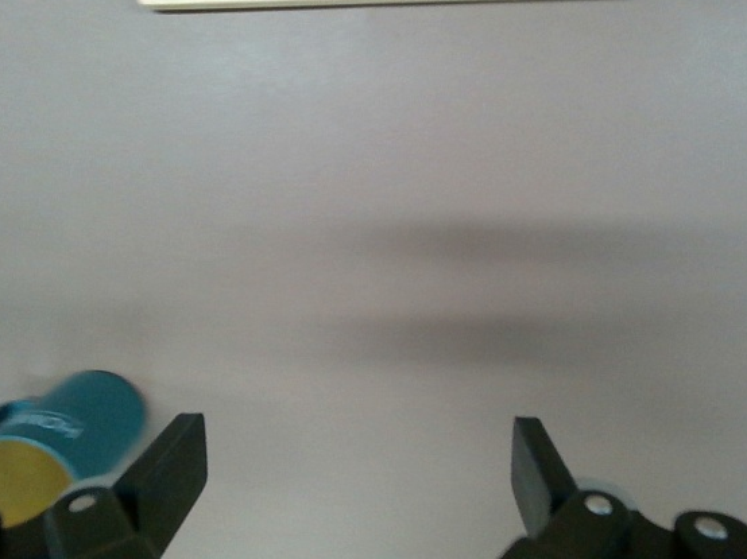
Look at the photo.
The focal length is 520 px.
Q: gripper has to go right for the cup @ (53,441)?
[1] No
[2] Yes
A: 1
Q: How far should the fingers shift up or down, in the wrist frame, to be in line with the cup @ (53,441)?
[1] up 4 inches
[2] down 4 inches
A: 2
